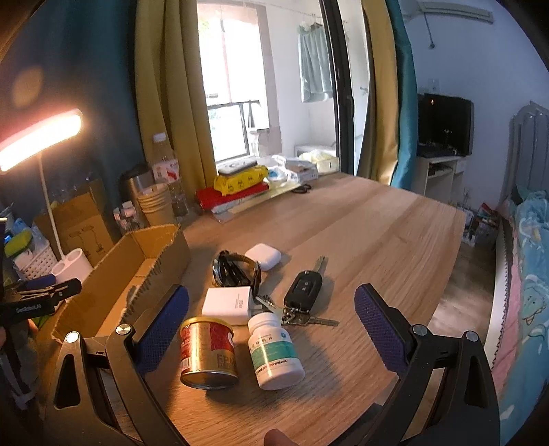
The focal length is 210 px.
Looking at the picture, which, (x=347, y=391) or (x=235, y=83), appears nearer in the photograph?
(x=347, y=391)

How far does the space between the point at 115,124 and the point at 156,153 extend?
135 mm

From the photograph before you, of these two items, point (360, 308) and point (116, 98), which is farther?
point (116, 98)

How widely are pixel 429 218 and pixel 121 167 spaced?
710 millimetres

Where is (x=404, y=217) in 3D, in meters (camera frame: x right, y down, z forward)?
(0.277, -0.014, 0.381)

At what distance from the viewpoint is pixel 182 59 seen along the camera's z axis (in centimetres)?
36.6

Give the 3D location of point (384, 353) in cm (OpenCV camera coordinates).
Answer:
(4.8, 5.5, 6.9)

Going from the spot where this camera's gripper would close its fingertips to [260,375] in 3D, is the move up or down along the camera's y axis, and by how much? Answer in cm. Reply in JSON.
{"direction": "down", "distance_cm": 9.3}

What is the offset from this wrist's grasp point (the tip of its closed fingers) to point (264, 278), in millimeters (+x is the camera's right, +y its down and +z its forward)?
(-11, 42, 174)

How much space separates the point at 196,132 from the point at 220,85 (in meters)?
1.94

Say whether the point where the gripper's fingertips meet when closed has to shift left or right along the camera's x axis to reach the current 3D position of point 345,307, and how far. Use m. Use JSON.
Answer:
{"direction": "right", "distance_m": 0.090}

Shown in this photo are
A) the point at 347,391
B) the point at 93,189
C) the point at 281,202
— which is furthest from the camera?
the point at 281,202

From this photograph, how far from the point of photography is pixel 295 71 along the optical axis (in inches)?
78.96

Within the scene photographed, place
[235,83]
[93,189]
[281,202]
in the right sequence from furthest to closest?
[235,83] > [281,202] > [93,189]

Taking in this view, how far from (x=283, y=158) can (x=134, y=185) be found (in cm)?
41.9

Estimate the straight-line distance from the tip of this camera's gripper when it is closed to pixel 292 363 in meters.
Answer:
0.09

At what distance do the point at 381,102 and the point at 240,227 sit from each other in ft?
3.22

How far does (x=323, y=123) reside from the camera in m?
2.33

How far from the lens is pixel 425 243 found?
0.992ft

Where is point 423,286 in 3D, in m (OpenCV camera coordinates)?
(0.213, 0.087, 0.230)

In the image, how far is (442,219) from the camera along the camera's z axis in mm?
349

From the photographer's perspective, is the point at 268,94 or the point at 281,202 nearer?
the point at 281,202

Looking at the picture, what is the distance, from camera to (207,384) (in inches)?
5.87

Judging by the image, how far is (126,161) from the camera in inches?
16.03

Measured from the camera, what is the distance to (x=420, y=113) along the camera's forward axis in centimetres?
122.8

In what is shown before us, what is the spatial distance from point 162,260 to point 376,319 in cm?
26.5

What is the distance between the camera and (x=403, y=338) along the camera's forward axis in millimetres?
60
